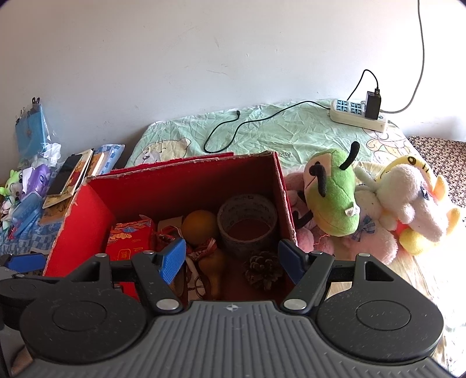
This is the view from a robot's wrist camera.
Q: How wide does the hand have to open to take the orange ball at <199, 225>? (Unit: meters) Round it.
A: 0.05 m
Q: What is the direct line distance between the open red cardboard box at <81, 221> and the red envelope packet at <131, 241>? (Unit: meters) Round it.
A: 0.08 m
Q: Could you check which is nearer to the camera, the tape roll at <247, 221> or the orange ball at <199, 225>?
A: the orange ball
Q: quick check: the pine cone at <262, 272> or the power strip at <358, 116> closer to cam?
A: the pine cone
